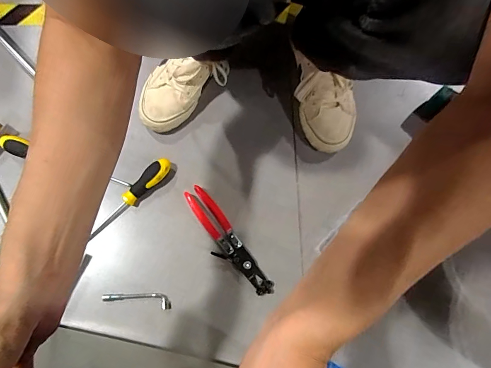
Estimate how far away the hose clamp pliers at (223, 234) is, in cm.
56.8
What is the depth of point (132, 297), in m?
0.545
